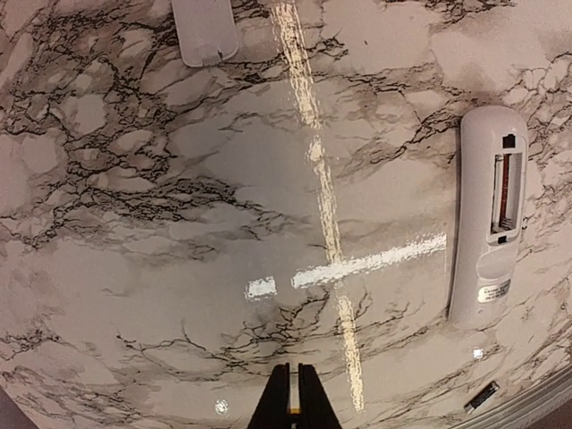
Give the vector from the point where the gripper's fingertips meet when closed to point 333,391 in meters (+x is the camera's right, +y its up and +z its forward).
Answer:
(0.031, -0.077, 0.110)

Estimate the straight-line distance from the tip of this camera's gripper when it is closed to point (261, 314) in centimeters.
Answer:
8.3

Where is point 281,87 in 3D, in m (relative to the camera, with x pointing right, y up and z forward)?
(-0.004, 0.063, 0.133)

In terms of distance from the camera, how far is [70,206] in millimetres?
144

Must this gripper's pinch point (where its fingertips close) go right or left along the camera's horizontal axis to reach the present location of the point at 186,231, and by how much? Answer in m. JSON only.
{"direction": "left", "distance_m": 0.057}

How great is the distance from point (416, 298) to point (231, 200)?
12.8cm

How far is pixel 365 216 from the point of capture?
15.7 centimetres

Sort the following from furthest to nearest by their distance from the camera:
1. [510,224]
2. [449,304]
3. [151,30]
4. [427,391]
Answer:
1. [427,391]
2. [449,304]
3. [510,224]
4. [151,30]

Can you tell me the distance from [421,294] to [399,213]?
60 mm

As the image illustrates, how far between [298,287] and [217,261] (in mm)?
47

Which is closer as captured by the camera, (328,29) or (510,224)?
(328,29)

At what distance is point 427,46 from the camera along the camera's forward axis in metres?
0.13

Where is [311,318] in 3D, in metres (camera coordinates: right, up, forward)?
(0.012, -0.059, 0.177)

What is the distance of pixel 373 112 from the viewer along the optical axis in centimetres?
13.9

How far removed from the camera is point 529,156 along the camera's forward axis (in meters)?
0.15

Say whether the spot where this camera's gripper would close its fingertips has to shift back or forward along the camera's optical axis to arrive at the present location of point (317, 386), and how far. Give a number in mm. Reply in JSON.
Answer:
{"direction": "back", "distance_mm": 17}

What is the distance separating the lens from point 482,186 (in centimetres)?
13.8

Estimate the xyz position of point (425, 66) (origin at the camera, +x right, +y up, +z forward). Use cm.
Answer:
(6.9, 8.0, 13.2)

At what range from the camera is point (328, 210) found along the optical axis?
6.08 inches

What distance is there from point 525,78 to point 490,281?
0.421ft

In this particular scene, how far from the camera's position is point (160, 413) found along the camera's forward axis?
0.21 meters

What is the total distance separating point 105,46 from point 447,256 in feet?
0.75

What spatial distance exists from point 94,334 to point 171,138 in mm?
153

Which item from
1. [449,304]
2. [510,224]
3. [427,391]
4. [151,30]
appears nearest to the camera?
[151,30]

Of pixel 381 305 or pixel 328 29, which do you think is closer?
pixel 328 29

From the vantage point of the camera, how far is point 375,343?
18.8 centimetres

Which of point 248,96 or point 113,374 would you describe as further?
point 113,374
